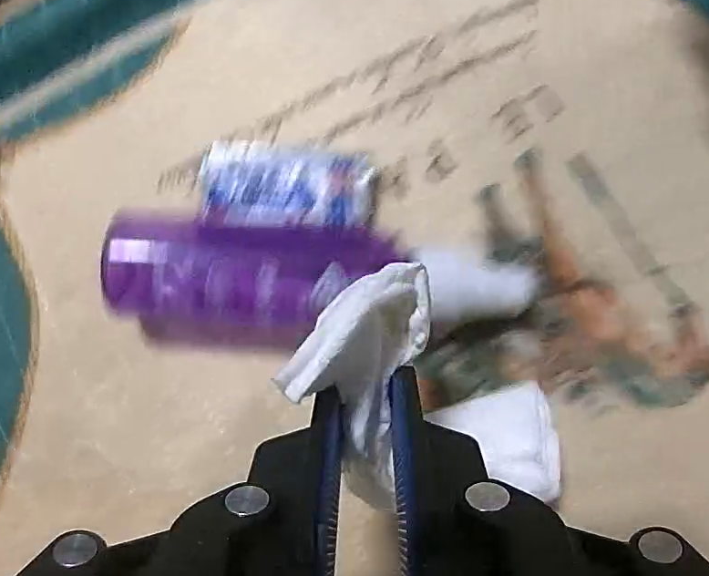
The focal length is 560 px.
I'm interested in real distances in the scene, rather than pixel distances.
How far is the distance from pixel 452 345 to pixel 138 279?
0.10 metres

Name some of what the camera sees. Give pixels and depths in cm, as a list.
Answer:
- small blue-and-white packet (282, 185): 17.2 cm
- purple bottle (223, 279): 15.1 cm
- rug (642, 160): 19.1 cm
- crumpled white tissue (369, 325): 11.2 cm

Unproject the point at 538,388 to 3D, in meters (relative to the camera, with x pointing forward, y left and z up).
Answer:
(0.159, -0.054, -0.030)

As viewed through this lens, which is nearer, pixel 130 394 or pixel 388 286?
pixel 388 286

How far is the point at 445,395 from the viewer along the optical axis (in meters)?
0.17

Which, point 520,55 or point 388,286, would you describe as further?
point 520,55

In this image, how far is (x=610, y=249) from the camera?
0.18 meters

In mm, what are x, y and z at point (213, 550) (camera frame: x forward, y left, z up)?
(68, 19, -35)

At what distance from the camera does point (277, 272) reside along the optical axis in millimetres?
152

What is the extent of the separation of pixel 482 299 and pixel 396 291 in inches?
2.28

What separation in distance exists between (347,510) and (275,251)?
0.268ft

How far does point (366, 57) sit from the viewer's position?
7.74 inches

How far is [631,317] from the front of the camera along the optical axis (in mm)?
179

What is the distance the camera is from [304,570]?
69 millimetres

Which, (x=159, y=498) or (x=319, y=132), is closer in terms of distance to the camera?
(x=159, y=498)

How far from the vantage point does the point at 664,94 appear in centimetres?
19.7

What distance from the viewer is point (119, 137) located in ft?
0.62

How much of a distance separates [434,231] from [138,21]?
0.474 ft
